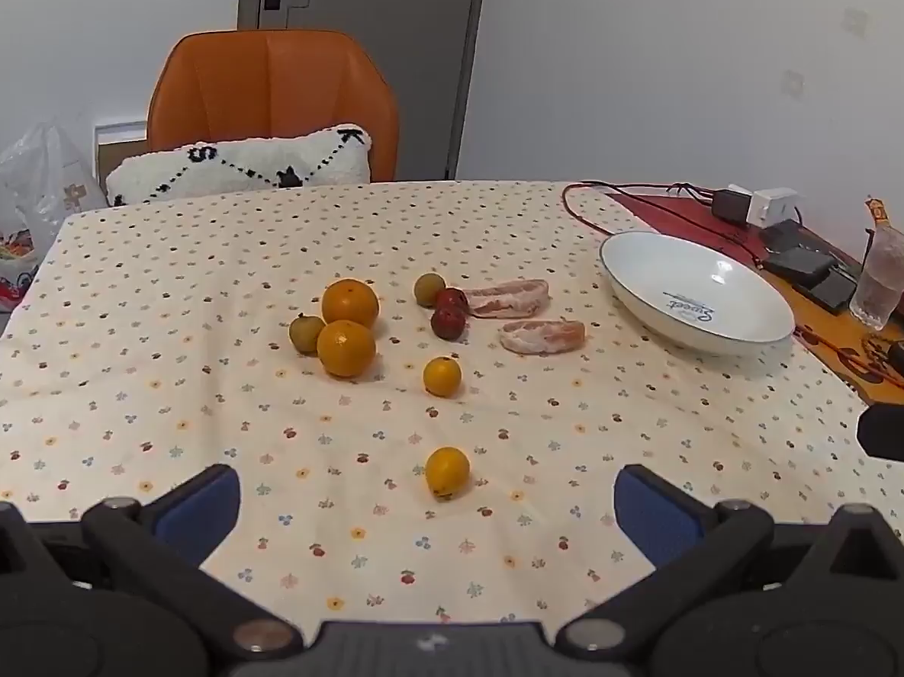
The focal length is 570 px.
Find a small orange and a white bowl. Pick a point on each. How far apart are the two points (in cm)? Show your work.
Small orange: at (345, 343), depth ≈ 35.7 cm
White bowl: at (685, 291), depth ≈ 54.2 cm
Difference in the image plane ≈ 31.9 cm
Depth difference = 54.2 - 35.7 = 18.5 cm
Total distance = sqrt(difference in the image plane^2 + depth difference^2) = sqrt(31.9^2 + 18.5^2) = 36.9 cm
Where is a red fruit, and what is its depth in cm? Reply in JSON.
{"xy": [447, 322], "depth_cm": 41.8}
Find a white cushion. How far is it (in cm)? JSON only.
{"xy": [332, 154], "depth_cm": 96.9}
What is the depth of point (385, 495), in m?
0.295
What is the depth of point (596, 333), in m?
0.461
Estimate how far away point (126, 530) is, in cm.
8.0
